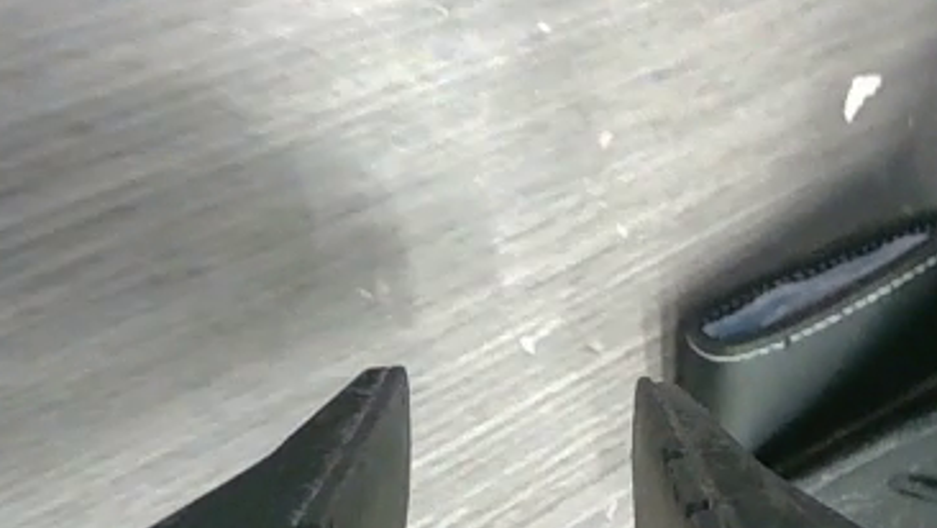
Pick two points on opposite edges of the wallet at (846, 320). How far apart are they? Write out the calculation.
Physical size ~ 3.2 cm
Endpoints: (817, 250), (877, 392)
Size in pixels = sqrt((877 - 817)**2 + (392 - 250)**2) = 154 px
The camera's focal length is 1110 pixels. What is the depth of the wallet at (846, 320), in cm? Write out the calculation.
Depth = focal length * physical size / size in pixels = 1110 * 3.2 / 154 = 23.1 cm
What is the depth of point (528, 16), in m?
0.160
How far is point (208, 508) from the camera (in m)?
0.095
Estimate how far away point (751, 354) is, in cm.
20.6
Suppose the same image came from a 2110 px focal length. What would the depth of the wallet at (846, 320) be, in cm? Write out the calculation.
Depth = focal length * physical size / size in pixels = 2110 * 3.2 / 154 = 43.8 cm
